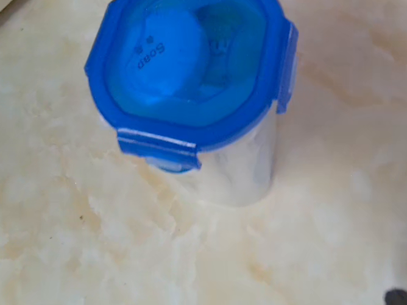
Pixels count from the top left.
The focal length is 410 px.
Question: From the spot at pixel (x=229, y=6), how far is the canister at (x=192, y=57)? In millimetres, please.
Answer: It comes to 28 millimetres.

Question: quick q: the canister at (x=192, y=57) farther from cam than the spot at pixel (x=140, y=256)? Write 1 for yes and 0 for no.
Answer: 0

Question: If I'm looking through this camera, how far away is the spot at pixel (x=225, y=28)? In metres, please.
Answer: The spot at pixel (x=225, y=28) sits about 0.168 metres away.

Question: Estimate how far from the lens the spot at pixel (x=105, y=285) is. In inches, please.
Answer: I'd say 11.5 inches.

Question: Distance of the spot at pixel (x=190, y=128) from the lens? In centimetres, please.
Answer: It's 15.6 centimetres away.

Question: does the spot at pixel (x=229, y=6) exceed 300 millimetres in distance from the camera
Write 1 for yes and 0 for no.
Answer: 0

